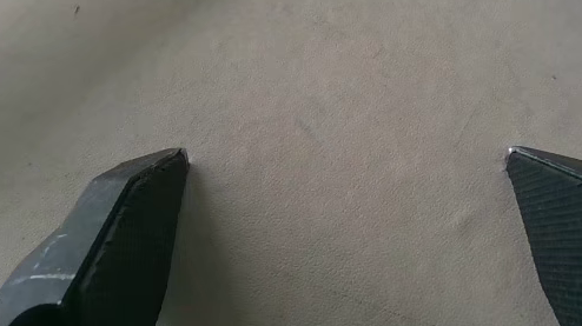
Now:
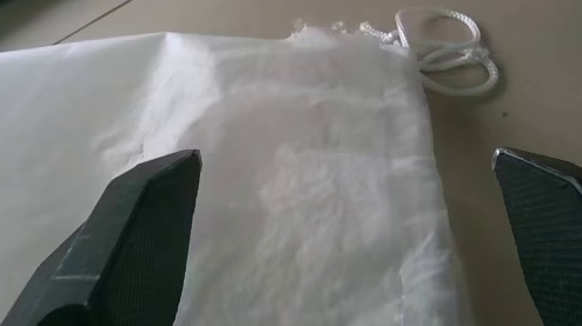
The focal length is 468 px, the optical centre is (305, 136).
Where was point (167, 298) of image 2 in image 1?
on the gripper
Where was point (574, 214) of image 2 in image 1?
on the gripper
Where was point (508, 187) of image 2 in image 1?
on the gripper
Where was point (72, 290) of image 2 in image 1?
on the gripper
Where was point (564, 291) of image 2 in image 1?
on the gripper
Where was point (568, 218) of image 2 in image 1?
on the gripper
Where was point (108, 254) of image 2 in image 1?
on the gripper
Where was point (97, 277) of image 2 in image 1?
on the gripper
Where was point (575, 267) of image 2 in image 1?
on the gripper
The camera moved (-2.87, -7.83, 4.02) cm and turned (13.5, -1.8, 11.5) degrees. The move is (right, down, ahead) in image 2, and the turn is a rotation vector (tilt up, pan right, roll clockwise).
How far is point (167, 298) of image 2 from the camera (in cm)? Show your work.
In image 1: it moves with the camera, so can't triangulate
Estimated depth: about 7.8 cm
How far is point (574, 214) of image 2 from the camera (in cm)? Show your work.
In image 1: it moves with the camera, so can't triangulate
Estimated depth: about 7.4 cm
